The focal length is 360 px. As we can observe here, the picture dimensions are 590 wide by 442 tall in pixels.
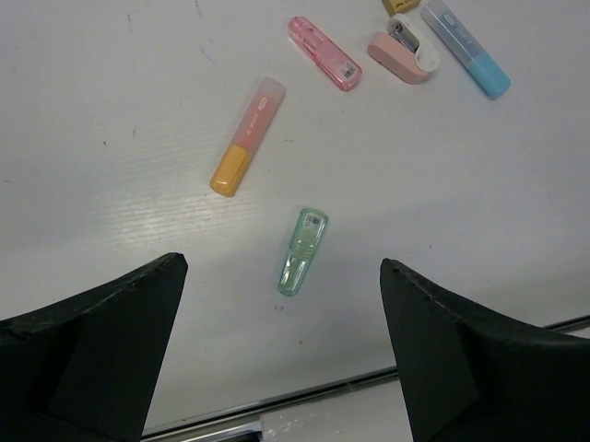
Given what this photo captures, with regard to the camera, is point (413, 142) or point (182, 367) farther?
point (413, 142)

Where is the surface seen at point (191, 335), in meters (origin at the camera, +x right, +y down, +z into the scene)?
(-0.096, 0.103, 0.335)

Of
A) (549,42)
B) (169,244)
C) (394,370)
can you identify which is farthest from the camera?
(549,42)

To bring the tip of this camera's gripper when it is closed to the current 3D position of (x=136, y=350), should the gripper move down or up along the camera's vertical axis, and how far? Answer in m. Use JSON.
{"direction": "down", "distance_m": 0.021}

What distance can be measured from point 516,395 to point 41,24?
0.428 m

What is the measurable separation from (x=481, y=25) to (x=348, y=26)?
0.472 ft

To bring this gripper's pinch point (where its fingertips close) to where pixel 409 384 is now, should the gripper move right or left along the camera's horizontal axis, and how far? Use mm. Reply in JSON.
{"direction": "right", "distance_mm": 41}

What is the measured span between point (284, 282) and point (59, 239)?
0.206 metres

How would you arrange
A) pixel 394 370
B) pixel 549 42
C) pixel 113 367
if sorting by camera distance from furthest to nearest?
pixel 549 42 → pixel 394 370 → pixel 113 367

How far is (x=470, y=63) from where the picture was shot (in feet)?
1.181

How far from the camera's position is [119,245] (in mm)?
328

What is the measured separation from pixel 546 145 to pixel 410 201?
165 mm

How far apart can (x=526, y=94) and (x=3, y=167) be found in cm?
51.6

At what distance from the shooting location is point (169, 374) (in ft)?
1.089

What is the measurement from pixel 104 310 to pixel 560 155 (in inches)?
17.89

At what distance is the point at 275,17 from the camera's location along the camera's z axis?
34.8cm

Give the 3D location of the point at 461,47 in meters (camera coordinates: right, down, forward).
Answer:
(0.166, -0.177, 0.358)

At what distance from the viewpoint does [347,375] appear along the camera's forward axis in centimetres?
35.3

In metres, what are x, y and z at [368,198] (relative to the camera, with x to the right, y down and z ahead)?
(0.072, -0.026, 0.357)

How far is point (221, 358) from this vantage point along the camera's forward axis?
338 mm

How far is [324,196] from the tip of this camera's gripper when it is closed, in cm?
21.0

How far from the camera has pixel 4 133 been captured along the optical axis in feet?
1.040

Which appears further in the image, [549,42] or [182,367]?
[549,42]

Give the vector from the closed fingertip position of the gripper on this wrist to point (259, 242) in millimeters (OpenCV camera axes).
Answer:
(-27, 1, 194)

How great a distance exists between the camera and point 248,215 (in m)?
0.342

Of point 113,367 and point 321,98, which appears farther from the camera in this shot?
point 321,98

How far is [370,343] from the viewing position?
0.356 m
